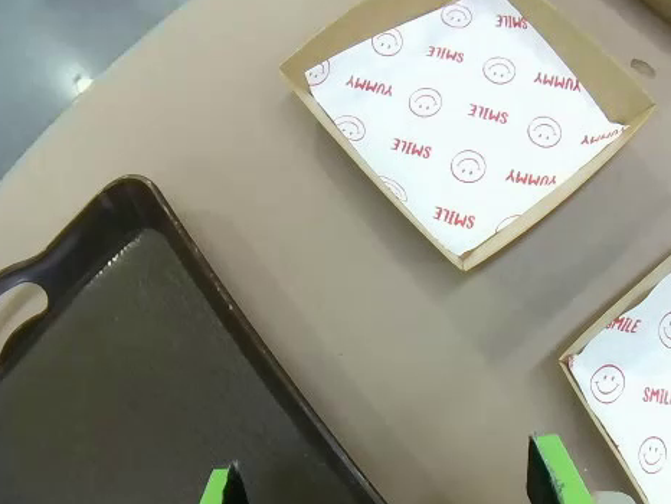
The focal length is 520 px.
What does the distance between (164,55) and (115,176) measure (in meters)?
0.087

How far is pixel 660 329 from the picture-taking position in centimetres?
21.7

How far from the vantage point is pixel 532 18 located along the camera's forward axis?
0.264 metres

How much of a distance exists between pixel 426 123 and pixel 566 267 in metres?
0.103

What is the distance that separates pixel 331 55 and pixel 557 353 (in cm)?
20.0

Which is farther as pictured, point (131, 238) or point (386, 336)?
point (131, 238)

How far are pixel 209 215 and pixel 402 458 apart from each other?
16.2 cm

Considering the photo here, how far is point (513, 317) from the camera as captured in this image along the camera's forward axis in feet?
0.769

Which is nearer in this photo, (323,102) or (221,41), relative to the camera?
(323,102)

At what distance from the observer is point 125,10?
112.7 cm

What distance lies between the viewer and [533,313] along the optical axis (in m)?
0.233

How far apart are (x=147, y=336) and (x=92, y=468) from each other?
86 mm

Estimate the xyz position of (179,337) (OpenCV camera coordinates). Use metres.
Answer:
(-0.083, 0.044, 0.264)

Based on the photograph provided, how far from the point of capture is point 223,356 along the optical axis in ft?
0.841

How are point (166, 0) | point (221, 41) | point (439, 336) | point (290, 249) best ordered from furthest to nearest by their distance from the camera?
point (166, 0)
point (221, 41)
point (290, 249)
point (439, 336)

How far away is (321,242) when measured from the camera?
263 mm

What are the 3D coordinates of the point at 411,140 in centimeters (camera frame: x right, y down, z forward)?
(3.9, -5.8, 26.5)

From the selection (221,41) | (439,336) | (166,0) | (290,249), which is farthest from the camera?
(166,0)

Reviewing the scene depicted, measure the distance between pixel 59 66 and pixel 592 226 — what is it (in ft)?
4.266

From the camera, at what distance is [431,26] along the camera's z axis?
279 mm

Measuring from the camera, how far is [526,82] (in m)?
0.260

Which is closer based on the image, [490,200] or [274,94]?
[490,200]

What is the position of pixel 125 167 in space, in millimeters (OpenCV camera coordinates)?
(-129, -53, 301)
